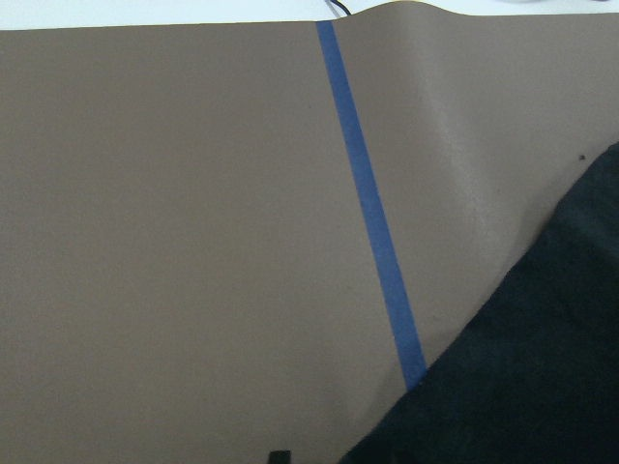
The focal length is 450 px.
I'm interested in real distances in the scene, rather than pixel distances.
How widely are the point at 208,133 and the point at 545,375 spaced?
0.186m

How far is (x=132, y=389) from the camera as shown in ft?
0.547

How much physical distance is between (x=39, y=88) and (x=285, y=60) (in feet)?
0.430

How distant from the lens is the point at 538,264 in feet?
0.659

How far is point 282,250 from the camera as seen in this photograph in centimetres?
19.9

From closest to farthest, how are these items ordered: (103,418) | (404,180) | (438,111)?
(103,418), (404,180), (438,111)

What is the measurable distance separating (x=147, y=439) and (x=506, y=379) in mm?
136

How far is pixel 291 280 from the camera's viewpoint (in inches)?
7.57

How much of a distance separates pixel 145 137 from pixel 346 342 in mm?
139

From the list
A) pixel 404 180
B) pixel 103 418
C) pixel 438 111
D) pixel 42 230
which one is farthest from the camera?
pixel 438 111

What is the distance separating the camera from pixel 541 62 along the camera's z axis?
273 mm

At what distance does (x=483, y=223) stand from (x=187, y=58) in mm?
181

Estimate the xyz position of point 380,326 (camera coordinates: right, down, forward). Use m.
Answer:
(0.029, 0.038, 0.186)

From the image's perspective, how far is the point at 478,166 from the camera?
230mm

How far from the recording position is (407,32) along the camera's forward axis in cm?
27.2

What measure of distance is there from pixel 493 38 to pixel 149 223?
9.24 inches

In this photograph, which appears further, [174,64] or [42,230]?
[174,64]

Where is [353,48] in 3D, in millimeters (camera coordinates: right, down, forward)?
(26, -109, 265)

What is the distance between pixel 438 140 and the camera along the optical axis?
0.774 ft

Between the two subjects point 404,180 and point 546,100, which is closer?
point 404,180

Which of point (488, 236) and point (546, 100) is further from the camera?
point (546, 100)

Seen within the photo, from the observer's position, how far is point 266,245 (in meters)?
0.199

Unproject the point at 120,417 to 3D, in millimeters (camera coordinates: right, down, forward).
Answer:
(-68, 66, 162)
